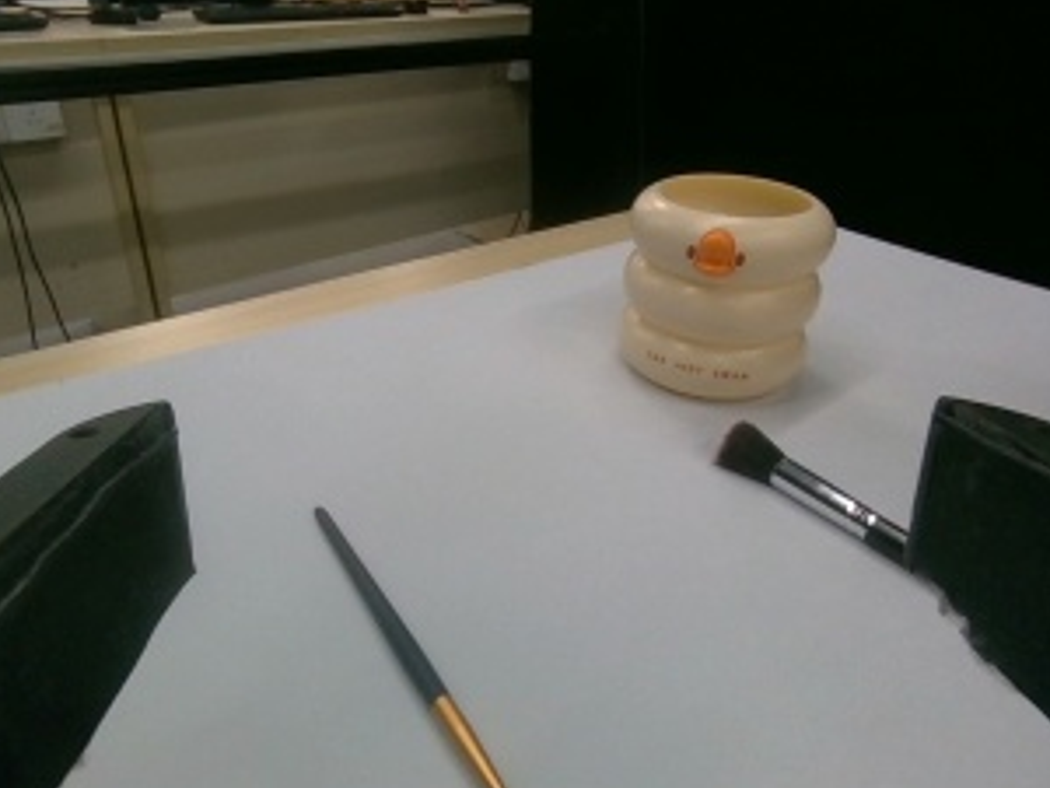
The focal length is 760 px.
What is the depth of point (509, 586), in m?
0.284
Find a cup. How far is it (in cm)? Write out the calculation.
Position in the image: (733, 229)
Edge pixels: (624, 274), (815, 297)
Apparent size = sqrt((815 - 624)^2 + (297 - 274)^2) = 192 px
Physical size: about 9.5 cm
Distance = focal length * physical size / apparent size = 760 * 9.5 / 192 = 37.6 cm
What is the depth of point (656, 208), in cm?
38.0
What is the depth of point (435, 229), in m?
1.899
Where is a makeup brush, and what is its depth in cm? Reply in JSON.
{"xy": [750, 457], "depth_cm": 34.0}
